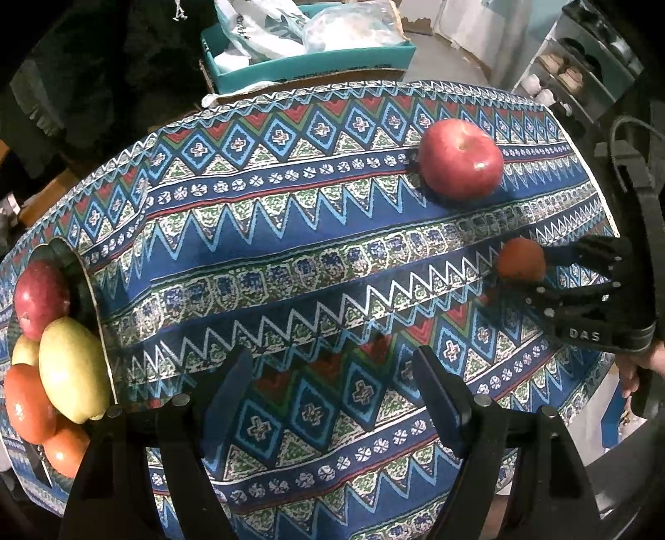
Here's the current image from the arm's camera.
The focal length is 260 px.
depth from camera for the point at (476, 171)
Use a full sentence.
Measured from the camera, the point at (476, 171) is 0.152 m away.
Say whether the point at (136, 409) is located less than 0.09 m from the camera that shot this.
Nope
Looking at this photo, what's the depth of the point at (216, 111)? Tell me briefly.
The point at (216, 111) is at a depth of 0.180 m.
If I'm looking through this camera, how far away is the point at (352, 258)? Use a full sentence.
In camera coordinates, the point at (352, 258) has a depth of 0.177 m.
how far away is the point at (395, 175) from the camera in this shot
Use a full sentence.
From the viewpoint of this photo, the point at (395, 175) is 0.201 m away.
Looking at this photo, what's the depth of the point at (463, 157)? Tell me briefly.
The camera depth at the point at (463, 157) is 0.152 m.
What's the camera depth reading for the point at (395, 456)? Use a full sentence.
The point at (395, 456) appears at a camera distance of 0.138 m.
